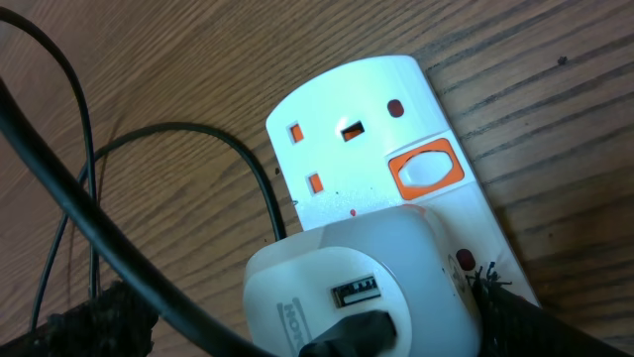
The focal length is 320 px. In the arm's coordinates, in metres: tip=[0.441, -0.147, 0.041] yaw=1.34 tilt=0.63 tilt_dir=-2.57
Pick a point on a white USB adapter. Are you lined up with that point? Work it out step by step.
White USB adapter: pixel (327, 283)
Spot straight below the gripper: (313, 295)
Error right in the picture ≈ 0.008 m
Error up in the picture ≈ 0.007 m
Picture right, in the arm's axes = (cos(yaw), sin(yaw)) = (cos(1.34), sin(1.34)) = (0.229, 0.973)
Picture up, in the arm's axes = (-sin(yaw), cos(yaw)) = (-0.973, 0.229)
Move = error right × picture right + error up × picture up = 0.008 × (0.229, 0.973) + 0.007 × (-0.973, 0.229) = (-0.005, 0.009) m
New position = tip + move = (0.441, -0.147) + (-0.005, 0.009) = (0.436, -0.138) m
Length of the move = √((-0.005)² + 0.009²) = 0.010 m
Lined up (within 0.02 m)? 0.010 < 0.02, so yes
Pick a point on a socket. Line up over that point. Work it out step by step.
Socket: pixel (357, 110)
Spot straight below the gripper: (313, 295)
Error right in the picture ≈ 0.004 m
Error up in the picture ≈ 0.059 m
Picture right, in the arm's axes = (cos(yaw), sin(yaw)) = (cos(1.34), sin(1.34)) = (0.229, 0.973)
Picture up, in the arm's axes = (-sin(yaw), cos(yaw)) = (-0.973, 0.229)
Move = error right × picture right + error up × picture up = 0.004 × (0.229, 0.973) + 0.059 × (-0.973, 0.229) = (-0.056, 0.017) m
New position = tip + move = (0.441, -0.147) + (-0.056, 0.017) = (0.385, -0.130) m
Length of the move = √((-0.056)² + 0.017²) = 0.059 m
Lined up before moving (within 0.02 m)? 0.059 ≥ 0.02, so no
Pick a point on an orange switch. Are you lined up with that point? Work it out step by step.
Orange switch: pixel (426, 169)
Spot straight below the gripper: (313, 295)
Error right in the picture ≈ 0.027 m
Error up in the picture ≈ 0.038 m
Picture right, in the arm's axes = (cos(yaw), sin(yaw)) = (cos(1.34), sin(1.34)) = (0.229, 0.973)
Picture up, in the arm's axes = (-sin(yaw), cos(yaw)) = (-0.973, 0.229)
Move = error right × picture right + error up × picture up = 0.027 × (0.229, 0.973) + 0.038 × (-0.973, 0.229) = (-0.031, 0.035) m
New position = tip + move = (0.441, -0.147) + (-0.031, 0.035) = (0.410, -0.112) m
Length of the move = √((-0.031)² + 0.035²) = 0.047 m
Lined up (within 0.02 m)? 0.047 ≥ 0.02, so no
